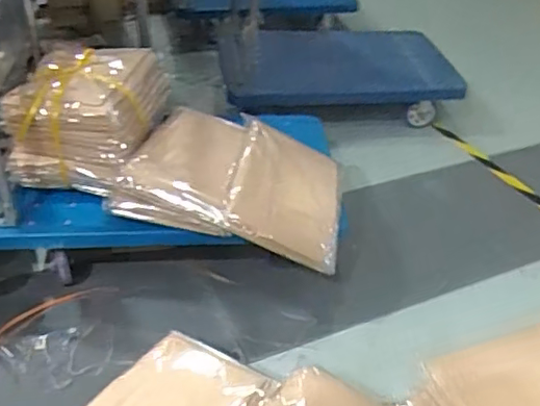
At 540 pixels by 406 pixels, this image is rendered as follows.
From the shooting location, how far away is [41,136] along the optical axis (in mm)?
1427

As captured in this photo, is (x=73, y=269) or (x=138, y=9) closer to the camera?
(x=73, y=269)

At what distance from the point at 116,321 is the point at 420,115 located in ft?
4.27

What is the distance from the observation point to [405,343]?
144.7 centimetres

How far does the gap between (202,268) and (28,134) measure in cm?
52.3

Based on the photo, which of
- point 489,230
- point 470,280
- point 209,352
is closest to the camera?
point 209,352

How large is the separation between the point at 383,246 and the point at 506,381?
974mm

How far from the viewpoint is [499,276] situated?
160.5cm

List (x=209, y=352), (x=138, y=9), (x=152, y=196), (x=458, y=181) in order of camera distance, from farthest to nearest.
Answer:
1. (x=138, y=9)
2. (x=458, y=181)
3. (x=152, y=196)
4. (x=209, y=352)

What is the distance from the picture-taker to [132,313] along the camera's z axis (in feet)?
4.86

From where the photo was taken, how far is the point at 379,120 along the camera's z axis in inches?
87.31

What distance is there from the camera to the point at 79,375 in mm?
1307

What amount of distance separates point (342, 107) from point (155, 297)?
1005mm

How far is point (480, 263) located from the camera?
5.332 ft

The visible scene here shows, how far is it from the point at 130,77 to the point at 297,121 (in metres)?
0.52

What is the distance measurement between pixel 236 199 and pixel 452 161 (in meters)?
1.00

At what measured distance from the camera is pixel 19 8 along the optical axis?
1486mm

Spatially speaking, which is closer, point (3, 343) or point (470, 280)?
point (3, 343)

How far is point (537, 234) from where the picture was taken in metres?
1.76

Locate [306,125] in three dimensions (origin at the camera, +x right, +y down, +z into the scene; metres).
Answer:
(0.111, -0.230, 1.881)

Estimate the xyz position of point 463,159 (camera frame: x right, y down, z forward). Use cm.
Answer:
(66.2, -14.4, 210.5)

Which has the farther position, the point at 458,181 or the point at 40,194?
the point at 458,181

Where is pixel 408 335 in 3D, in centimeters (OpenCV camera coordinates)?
(33.4, 32.1, 145.3)
